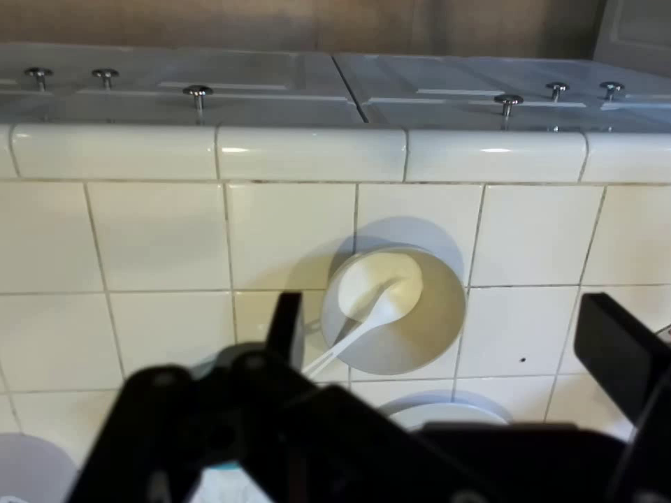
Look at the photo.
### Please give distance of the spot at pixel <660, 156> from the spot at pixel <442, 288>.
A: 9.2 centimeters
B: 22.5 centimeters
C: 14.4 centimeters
B

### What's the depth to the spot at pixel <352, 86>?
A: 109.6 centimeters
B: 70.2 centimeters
B

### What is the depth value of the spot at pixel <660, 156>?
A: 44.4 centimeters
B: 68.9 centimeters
A

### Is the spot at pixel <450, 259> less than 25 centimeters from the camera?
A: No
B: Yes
A

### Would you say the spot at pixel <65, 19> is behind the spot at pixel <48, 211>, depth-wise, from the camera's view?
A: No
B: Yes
B

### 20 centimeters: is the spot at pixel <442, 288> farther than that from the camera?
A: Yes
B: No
A

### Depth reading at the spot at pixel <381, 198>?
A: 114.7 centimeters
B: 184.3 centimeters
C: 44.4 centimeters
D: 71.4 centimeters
C

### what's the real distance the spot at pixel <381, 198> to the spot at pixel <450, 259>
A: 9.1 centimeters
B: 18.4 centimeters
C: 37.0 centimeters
A

